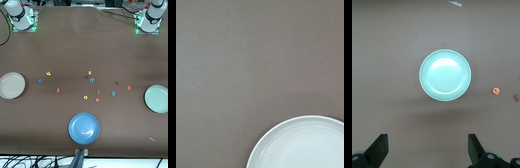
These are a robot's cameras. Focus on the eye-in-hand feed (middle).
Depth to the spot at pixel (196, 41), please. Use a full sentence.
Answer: The spot at pixel (196, 41) is at a depth of 0.52m.
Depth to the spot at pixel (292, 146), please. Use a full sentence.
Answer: The spot at pixel (292, 146) is at a depth of 0.49m.
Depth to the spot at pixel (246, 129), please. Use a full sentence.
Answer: The spot at pixel (246, 129) is at a depth of 0.50m.
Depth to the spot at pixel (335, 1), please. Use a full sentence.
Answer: The spot at pixel (335, 1) is at a depth of 0.48m.
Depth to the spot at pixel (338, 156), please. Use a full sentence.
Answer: The spot at pixel (338, 156) is at a depth of 0.47m.
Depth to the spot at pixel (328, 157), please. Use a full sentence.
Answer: The spot at pixel (328, 157) is at a depth of 0.47m.
